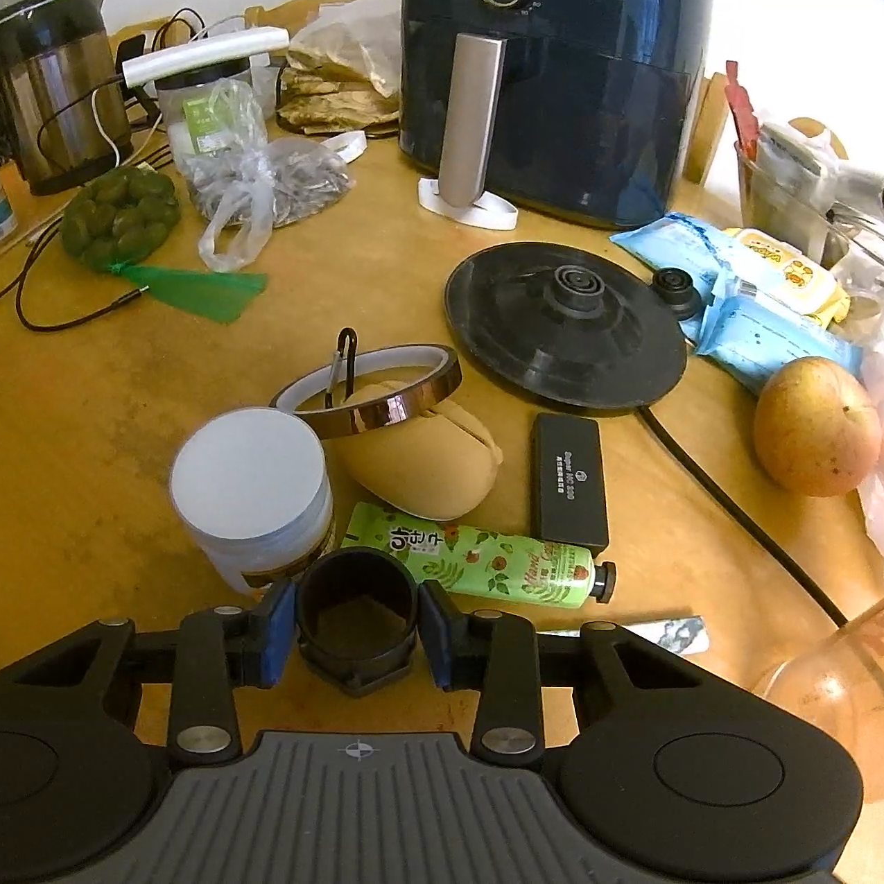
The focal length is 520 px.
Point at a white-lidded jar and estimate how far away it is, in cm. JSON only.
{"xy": [252, 482], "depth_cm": 16.5}
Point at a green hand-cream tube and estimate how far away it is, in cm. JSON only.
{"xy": [474, 559], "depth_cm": 19.1}
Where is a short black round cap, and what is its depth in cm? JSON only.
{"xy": [360, 614], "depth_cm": 17.4}
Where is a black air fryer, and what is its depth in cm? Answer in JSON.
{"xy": [557, 87], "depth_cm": 28.2}
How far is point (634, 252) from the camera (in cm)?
33.5
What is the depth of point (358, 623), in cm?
17.4
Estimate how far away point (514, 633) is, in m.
0.086
